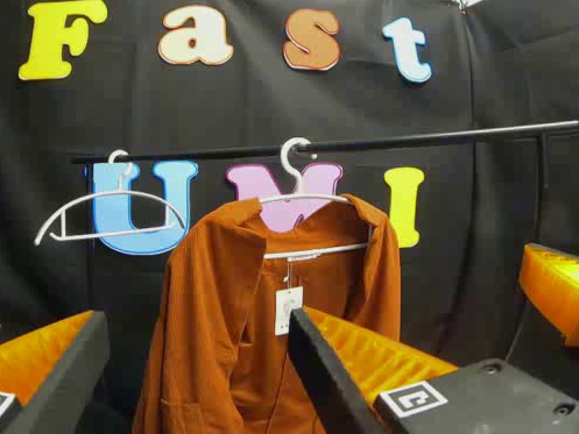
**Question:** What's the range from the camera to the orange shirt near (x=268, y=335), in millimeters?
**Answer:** 616 mm

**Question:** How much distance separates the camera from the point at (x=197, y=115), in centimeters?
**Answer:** 100.5 cm

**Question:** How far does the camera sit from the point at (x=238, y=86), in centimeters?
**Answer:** 102.6 cm

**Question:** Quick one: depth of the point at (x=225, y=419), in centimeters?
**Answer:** 56.7 cm

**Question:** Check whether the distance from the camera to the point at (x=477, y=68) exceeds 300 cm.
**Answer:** no

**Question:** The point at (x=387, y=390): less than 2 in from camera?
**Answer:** no

